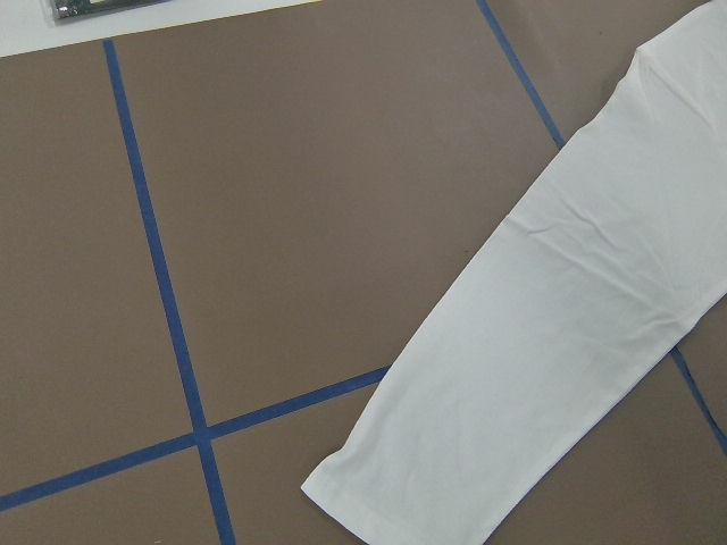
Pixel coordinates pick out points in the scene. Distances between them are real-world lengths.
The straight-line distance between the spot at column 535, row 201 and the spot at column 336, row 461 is 299 millimeters.
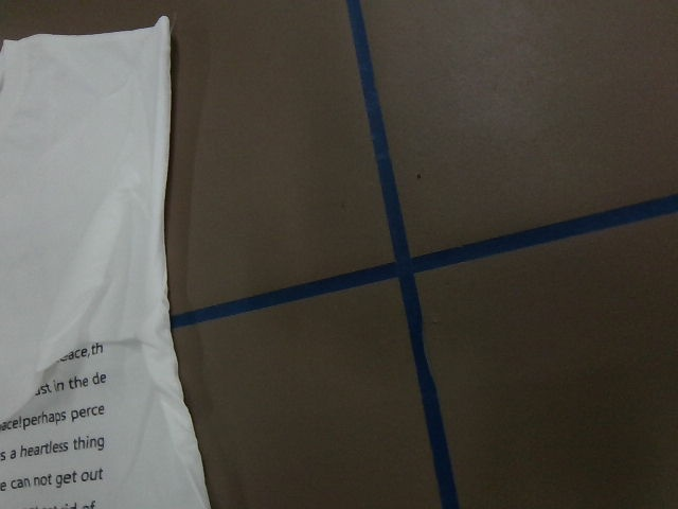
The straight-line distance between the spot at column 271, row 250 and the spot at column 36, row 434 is 238 millimeters.
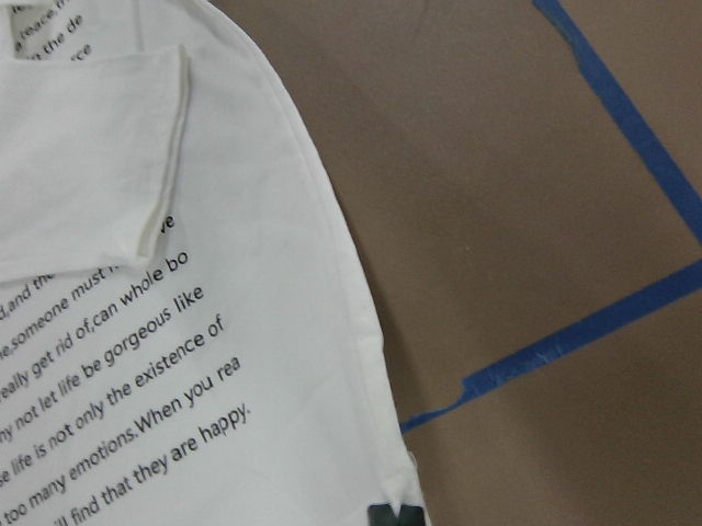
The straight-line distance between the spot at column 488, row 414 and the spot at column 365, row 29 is 196 millimeters.
